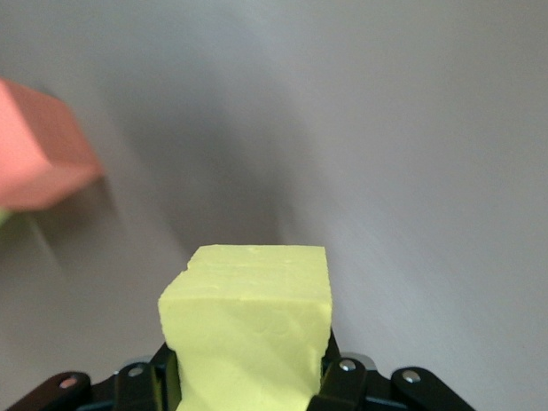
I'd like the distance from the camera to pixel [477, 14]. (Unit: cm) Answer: Roughly 23.5 cm from the viewpoint.
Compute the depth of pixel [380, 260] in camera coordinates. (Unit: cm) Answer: I'd say 24.5 cm.
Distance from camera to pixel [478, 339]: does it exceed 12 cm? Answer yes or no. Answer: Yes
